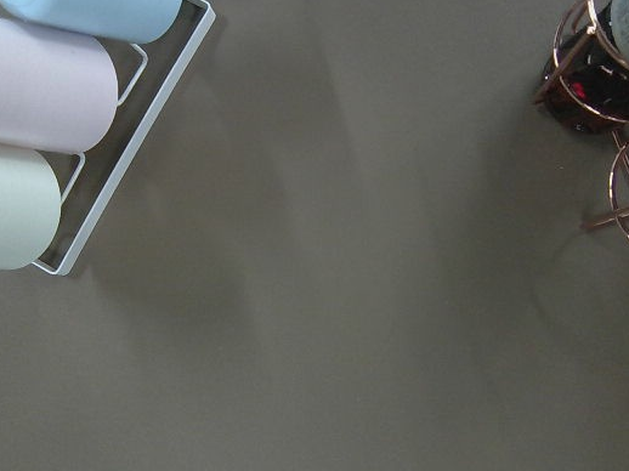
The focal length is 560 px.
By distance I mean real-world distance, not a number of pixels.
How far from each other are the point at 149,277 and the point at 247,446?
0.445 feet

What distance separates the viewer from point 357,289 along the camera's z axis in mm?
385

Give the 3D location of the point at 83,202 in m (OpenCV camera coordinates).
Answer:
(-0.172, -0.025, 0.417)

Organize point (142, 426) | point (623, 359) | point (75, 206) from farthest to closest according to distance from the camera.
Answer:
point (75, 206), point (142, 426), point (623, 359)

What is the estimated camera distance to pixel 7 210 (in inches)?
11.68

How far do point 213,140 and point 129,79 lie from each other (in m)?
0.082

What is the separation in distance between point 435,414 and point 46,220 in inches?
10.55

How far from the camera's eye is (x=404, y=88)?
1.311 feet

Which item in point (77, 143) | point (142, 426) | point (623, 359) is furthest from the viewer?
point (142, 426)

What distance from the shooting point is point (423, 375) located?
0.373m

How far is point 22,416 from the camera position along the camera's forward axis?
40.3 cm

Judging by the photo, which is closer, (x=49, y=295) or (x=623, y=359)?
(x=623, y=359)

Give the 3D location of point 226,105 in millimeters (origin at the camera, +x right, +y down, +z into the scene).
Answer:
(-65, -96, 415)

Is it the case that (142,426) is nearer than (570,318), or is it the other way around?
(570,318)

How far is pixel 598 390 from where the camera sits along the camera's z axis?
35.9 cm

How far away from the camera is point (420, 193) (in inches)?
15.30

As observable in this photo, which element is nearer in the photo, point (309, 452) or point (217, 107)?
point (309, 452)

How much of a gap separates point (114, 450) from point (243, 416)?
0.095m

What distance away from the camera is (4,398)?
406 mm

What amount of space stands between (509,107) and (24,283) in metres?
0.371

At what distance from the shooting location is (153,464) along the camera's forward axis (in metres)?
0.387

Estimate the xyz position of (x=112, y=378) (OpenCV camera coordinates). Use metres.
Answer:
(-0.143, 0.101, 0.398)

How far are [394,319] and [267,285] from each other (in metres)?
0.089
